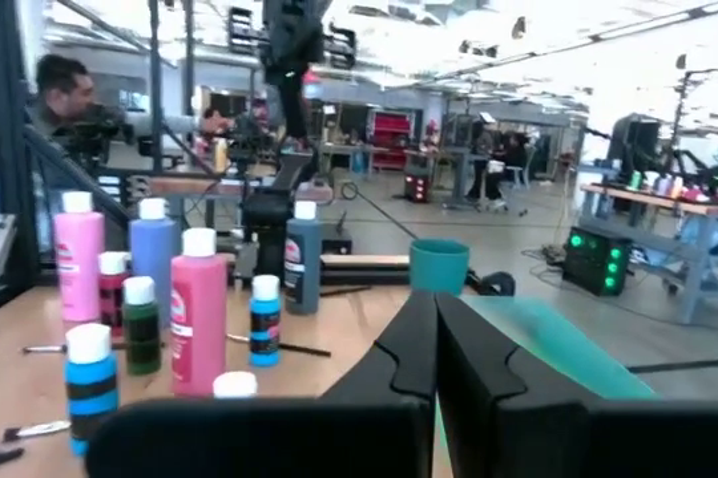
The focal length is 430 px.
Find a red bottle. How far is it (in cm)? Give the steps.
Location: (112, 259)
Edges: (113, 252), (113, 335)
Apparent size = 335 - 252 = 83 px
True size: about 10.1 cm
Depth = focal length * true size / apparent size = 430 * 10.1 / 83 = 52.3 cm
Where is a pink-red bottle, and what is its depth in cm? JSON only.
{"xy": [198, 304], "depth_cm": 39.7}
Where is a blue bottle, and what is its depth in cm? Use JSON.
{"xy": [92, 363], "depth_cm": 32.8}
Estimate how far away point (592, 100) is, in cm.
527.8
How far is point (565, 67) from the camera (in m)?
5.318
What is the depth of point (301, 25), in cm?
55.5
